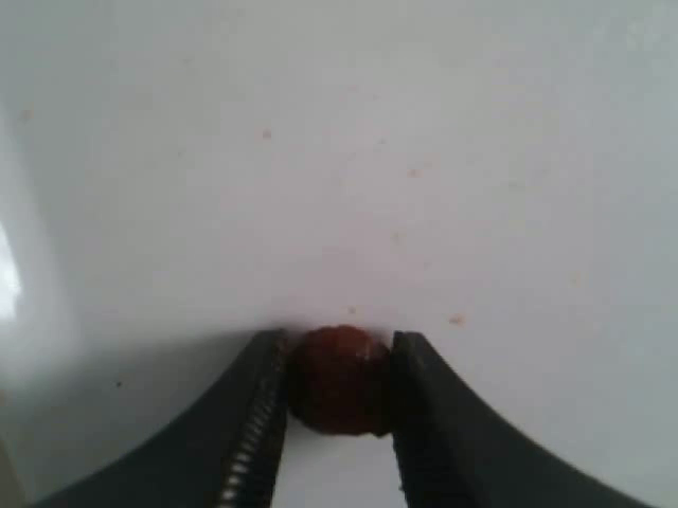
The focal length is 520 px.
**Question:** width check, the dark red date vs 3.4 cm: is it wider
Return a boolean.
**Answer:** False

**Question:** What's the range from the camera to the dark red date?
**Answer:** 10.5 cm

